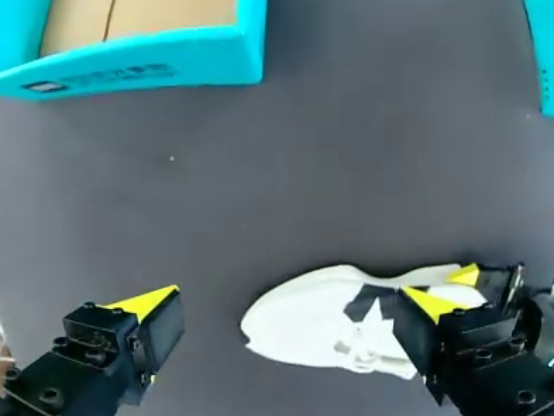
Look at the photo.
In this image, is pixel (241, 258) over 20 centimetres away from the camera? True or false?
True
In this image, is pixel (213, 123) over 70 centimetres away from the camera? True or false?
False
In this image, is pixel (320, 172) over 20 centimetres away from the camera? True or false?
True
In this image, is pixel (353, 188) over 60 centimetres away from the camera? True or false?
False
